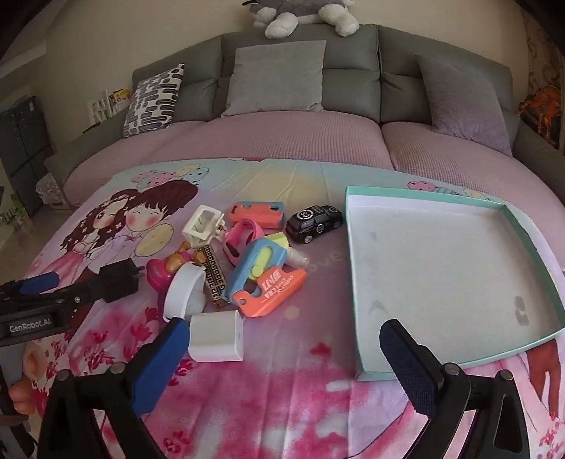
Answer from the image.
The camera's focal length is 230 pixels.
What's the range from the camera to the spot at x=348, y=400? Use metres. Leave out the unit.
0.131
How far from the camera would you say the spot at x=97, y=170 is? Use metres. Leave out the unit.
0.736
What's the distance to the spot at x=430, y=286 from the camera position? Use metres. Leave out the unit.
0.194
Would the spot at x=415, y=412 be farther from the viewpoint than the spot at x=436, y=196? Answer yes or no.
No
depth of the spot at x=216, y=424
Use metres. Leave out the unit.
0.119
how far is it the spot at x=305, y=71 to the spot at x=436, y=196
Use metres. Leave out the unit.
0.753
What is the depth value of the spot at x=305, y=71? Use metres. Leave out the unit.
0.743
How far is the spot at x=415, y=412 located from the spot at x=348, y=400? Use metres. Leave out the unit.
0.059
